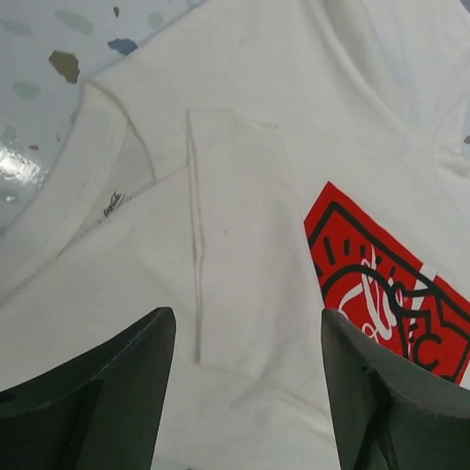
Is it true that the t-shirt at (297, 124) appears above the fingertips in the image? yes
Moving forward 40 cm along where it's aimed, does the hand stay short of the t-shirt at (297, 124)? no
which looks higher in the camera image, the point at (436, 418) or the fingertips the fingertips
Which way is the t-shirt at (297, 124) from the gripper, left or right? right
